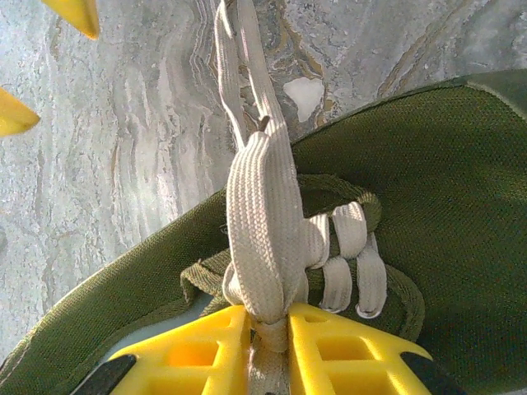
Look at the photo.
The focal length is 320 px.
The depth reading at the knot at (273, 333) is 3.3in.
